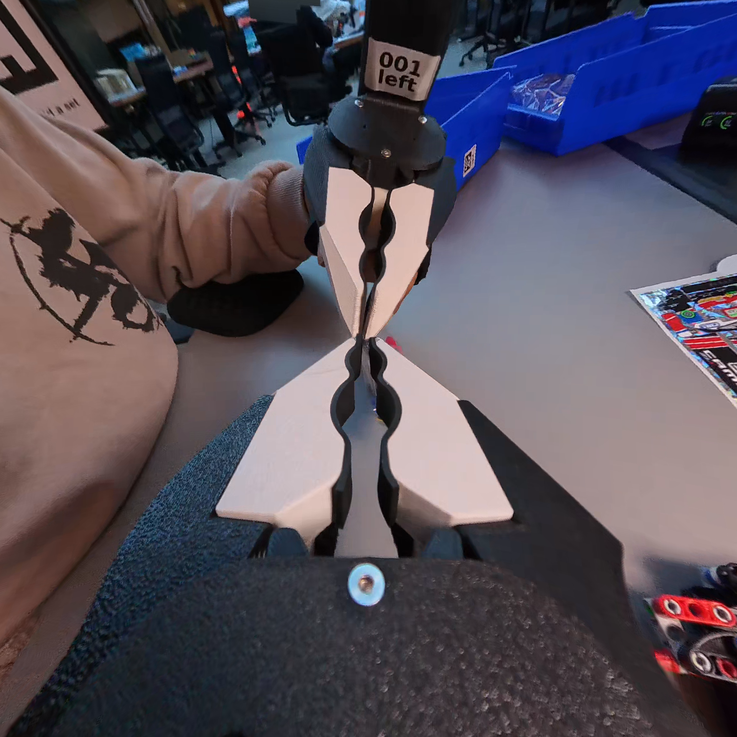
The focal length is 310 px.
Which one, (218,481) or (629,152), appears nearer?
(218,481)

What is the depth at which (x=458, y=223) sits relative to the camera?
40.6 cm

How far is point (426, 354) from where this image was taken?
275 mm

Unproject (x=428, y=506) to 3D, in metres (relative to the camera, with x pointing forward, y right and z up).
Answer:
(0.066, 0.013, -0.029)

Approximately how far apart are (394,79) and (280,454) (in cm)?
22.0

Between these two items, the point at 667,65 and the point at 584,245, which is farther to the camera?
the point at 667,65

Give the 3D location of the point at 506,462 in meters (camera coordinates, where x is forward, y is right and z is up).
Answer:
(0.075, 0.033, -0.023)

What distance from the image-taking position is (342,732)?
0.120 ft

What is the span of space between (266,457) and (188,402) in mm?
270

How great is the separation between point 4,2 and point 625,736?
2.892ft

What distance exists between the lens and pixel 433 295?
324 mm

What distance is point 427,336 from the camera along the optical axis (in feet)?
0.947

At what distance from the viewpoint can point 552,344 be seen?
0.252 metres

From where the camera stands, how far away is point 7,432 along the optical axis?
19.4 cm

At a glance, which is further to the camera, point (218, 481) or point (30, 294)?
point (30, 294)

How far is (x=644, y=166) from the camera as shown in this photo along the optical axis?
395 mm

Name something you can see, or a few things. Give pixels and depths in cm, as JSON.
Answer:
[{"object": "sticker sheet", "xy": [702, 319], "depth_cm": 23.5}]

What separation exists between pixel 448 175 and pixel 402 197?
0.037m
